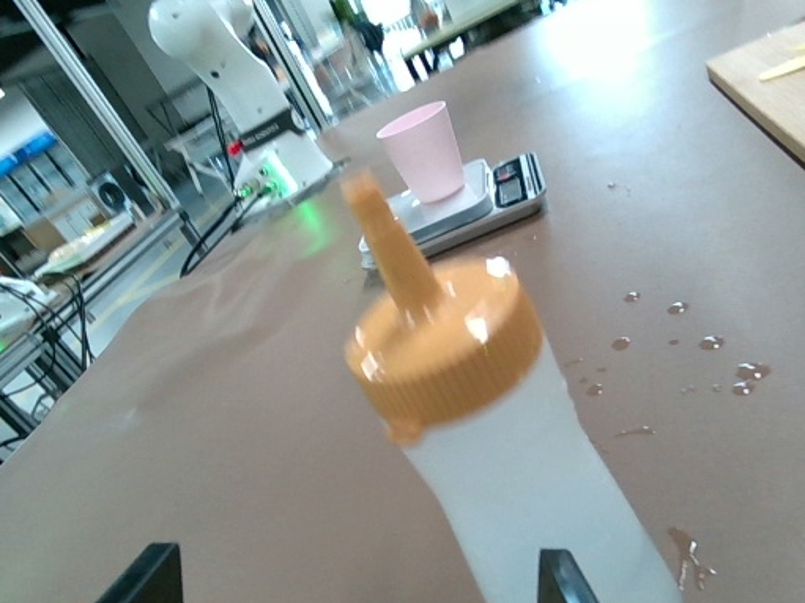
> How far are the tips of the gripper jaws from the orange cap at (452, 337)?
66 mm
